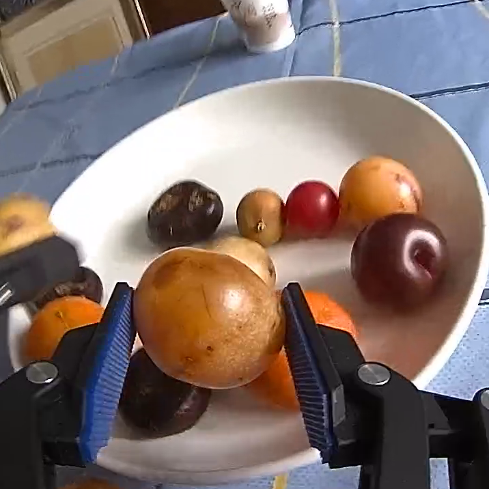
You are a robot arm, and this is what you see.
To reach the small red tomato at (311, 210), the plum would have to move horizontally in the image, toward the left.
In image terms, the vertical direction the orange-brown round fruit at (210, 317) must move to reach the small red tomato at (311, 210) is up.
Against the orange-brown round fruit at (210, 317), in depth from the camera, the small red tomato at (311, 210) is farther.
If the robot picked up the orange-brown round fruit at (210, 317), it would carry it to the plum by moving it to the right in the frame.
